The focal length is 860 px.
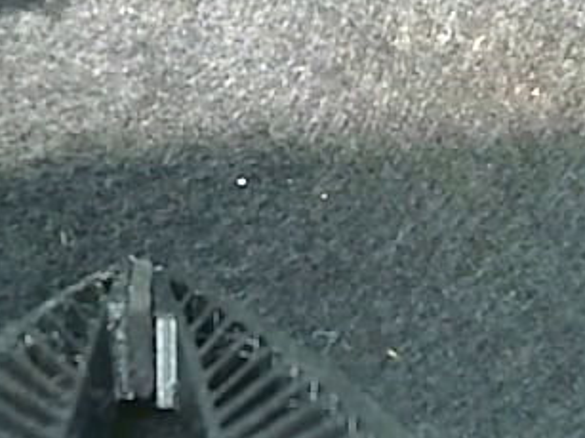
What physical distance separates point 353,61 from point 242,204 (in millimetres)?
29

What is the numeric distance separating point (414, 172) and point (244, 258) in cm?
3.1

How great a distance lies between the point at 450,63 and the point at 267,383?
2.27 inches

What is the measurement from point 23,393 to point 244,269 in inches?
1.74

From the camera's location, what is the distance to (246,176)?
0.139 metres

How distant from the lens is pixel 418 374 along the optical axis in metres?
0.148

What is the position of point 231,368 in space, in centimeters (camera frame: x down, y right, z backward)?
(2.0, -0.8, -11.6)

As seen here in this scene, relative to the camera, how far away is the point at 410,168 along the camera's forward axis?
5.65 inches

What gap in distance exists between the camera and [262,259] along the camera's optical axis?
0.463 feet

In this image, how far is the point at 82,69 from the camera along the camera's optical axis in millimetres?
131

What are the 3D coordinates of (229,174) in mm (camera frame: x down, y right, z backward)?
(-7, -10, -138)

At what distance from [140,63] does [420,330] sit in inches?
2.47

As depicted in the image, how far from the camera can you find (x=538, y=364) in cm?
15.1

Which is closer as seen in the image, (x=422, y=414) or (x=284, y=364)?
(x=284, y=364)

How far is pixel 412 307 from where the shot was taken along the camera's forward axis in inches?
5.77

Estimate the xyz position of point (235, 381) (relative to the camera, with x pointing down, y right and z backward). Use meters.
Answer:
(0.021, -0.007, -0.113)

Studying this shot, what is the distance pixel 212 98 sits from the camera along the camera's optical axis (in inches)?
5.36

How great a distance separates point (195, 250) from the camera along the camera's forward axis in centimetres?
13.9
